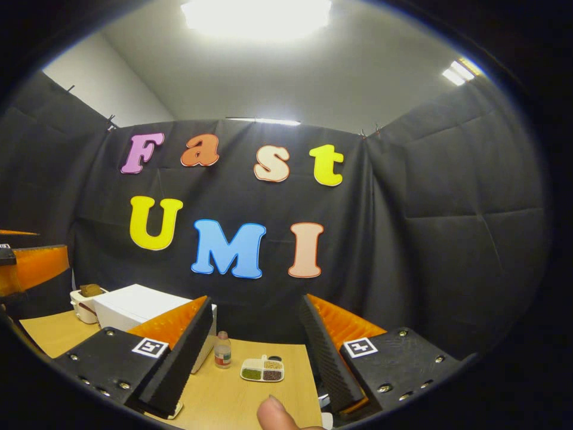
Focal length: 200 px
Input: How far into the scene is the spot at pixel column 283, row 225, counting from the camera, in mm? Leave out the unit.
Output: 879
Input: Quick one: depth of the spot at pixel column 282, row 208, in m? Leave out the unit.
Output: 0.900
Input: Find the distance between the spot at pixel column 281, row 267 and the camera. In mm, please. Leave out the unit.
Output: 826
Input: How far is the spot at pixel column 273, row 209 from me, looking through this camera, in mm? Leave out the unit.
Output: 893
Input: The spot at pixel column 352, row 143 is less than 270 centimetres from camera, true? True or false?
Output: true
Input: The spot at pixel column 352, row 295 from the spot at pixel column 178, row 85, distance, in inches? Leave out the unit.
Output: 117.8
